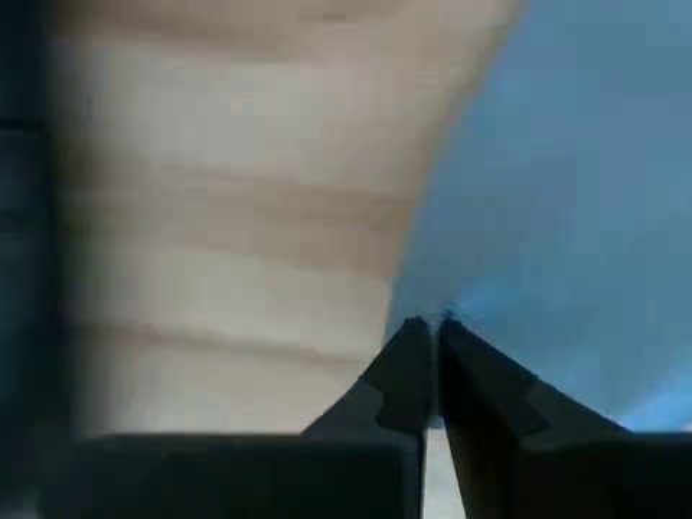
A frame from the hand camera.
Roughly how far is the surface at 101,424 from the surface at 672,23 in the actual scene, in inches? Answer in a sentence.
The 3D distance between the surface at 101,424 and the surface at 672,23 comes to 9.1 inches.

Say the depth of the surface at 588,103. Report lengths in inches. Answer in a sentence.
The z-distance from the camera to the surface at 588,103 is 4.9 inches.

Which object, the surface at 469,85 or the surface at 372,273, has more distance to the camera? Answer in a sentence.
Out of the surface at 469,85 and the surface at 372,273, the one further from the camera is the surface at 372,273.

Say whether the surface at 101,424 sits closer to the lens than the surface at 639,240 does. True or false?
false

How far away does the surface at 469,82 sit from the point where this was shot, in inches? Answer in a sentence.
The depth of the surface at 469,82 is 5.1 inches.

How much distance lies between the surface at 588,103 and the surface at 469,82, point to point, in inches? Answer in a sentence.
As the crow flies, the surface at 588,103 to the surface at 469,82 is 1.3 inches.

